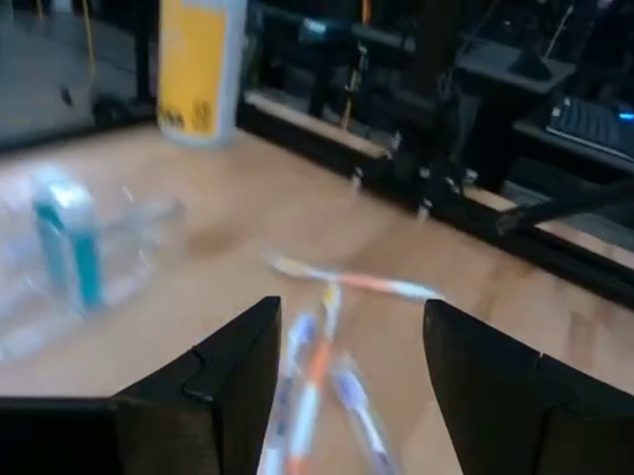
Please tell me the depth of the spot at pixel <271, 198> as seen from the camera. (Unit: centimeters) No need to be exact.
The spot at pixel <271, 198> sits about 56 centimeters away.
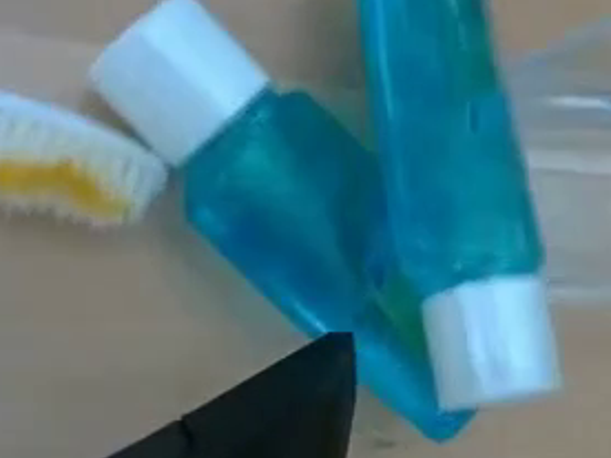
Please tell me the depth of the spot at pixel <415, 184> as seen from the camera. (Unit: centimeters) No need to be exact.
The spot at pixel <415, 184> sits about 13 centimeters away.
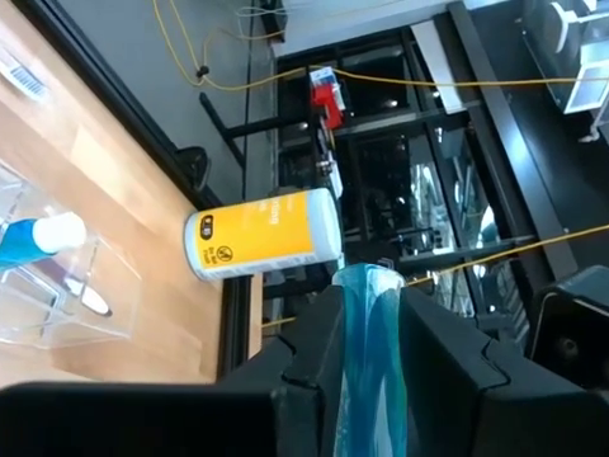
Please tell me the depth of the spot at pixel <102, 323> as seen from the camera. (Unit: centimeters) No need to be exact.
The spot at pixel <102, 323> sits about 42 centimeters away.
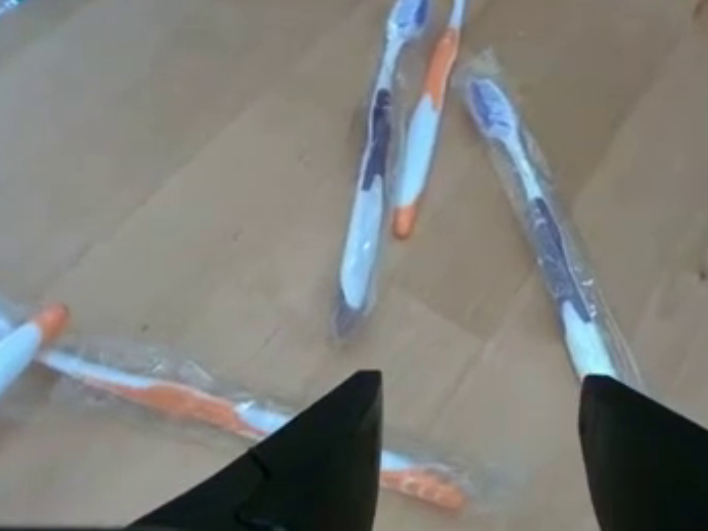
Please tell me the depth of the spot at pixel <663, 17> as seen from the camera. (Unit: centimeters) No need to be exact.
The spot at pixel <663, 17> sits about 36 centimeters away.
